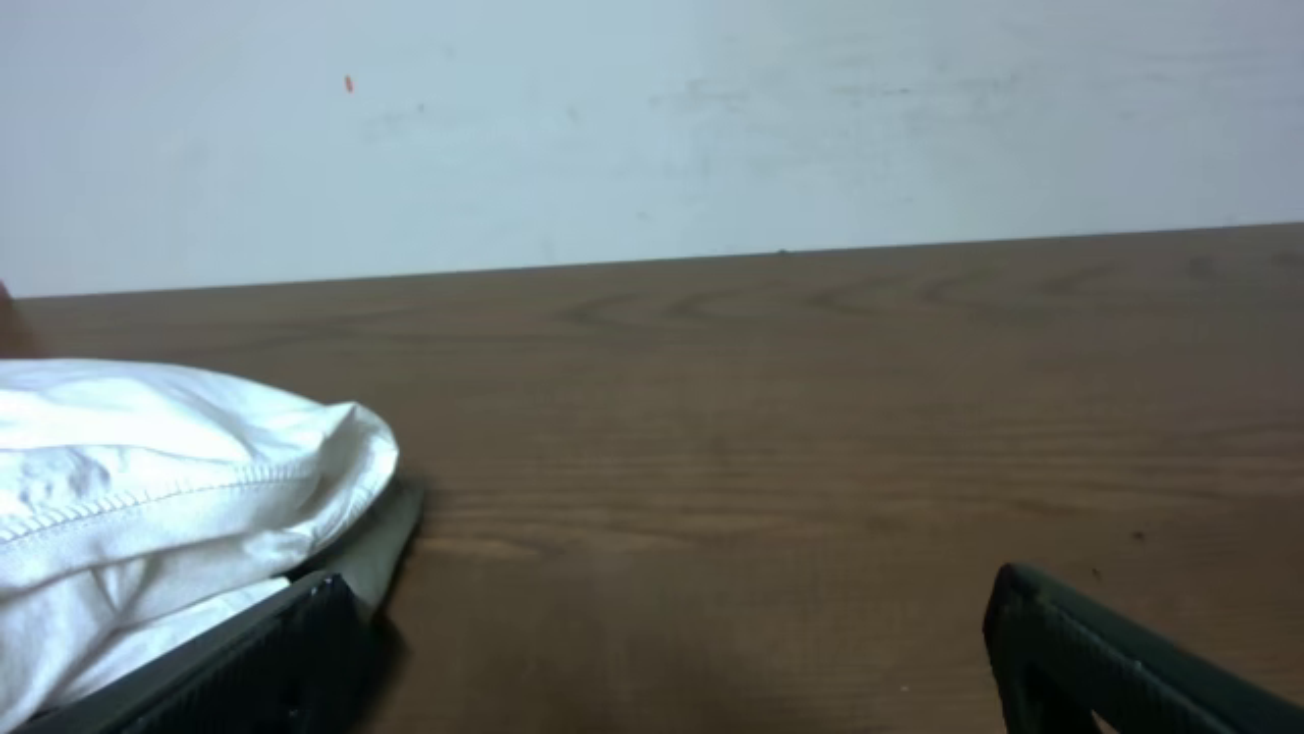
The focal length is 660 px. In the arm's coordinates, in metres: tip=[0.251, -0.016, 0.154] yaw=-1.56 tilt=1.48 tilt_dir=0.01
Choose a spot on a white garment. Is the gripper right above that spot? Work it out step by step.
White garment: pixel (166, 512)
Spot straight below the gripper: below the image
Gap right in the image: about -0.146 m
Gap up in the image: about 0.081 m
Image right, in the arm's axes = (cos(yaw), sin(yaw)) = (cos(-1.56), sin(-1.56)) = (0.011, -1.000)
Image up, in the arm's axes = (-sin(yaw), cos(yaw)) = (1.000, 0.011)
Move = gap right * image right + gap up * image up = -0.146 * (0.011, -1.000) + 0.081 * (1.000, 0.011) = (0.079, 0.147) m
Target = tip + move = (0.251, -0.016) + (0.079, 0.147) = (0.330, 0.131) m
Length of the move = sqrt(0.079^2 + 0.147^2) = 0.167 m
Lined up (within 0.02 m)? 0.167 >= 0.02, so no
